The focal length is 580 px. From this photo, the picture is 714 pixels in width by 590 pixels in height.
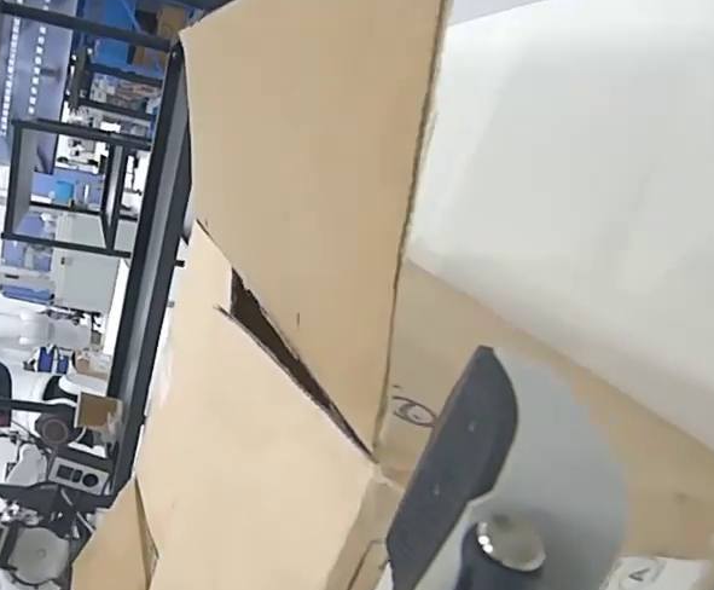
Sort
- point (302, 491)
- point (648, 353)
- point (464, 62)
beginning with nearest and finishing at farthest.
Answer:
point (302, 491) → point (648, 353) → point (464, 62)

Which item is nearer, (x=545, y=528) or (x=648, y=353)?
(x=545, y=528)

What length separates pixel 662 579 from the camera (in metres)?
0.215

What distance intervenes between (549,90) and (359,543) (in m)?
0.282

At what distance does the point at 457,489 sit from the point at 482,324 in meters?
0.229

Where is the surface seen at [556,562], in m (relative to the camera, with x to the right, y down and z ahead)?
(0.025, 0.035, 0.081)

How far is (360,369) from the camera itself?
6.43 inches

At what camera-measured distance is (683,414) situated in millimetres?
256

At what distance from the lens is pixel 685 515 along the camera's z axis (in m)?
0.207

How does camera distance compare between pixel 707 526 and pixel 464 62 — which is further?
pixel 464 62

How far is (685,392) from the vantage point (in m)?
0.257

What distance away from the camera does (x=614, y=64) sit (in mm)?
321

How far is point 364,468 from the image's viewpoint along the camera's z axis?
16.0 centimetres

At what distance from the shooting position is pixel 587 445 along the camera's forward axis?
87 millimetres

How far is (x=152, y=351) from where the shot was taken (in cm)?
82.2

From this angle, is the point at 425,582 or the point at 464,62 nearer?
the point at 425,582

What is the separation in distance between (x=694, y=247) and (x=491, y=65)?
193 mm

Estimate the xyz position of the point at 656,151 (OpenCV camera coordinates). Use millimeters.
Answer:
(127, -60, 292)

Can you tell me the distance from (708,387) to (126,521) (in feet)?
1.318

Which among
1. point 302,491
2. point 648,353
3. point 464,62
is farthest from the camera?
point 464,62

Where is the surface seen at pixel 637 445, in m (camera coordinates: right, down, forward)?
(0.095, 0.054, 0.230)

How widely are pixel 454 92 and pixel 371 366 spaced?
328 mm

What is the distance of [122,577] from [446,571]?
1.371 ft
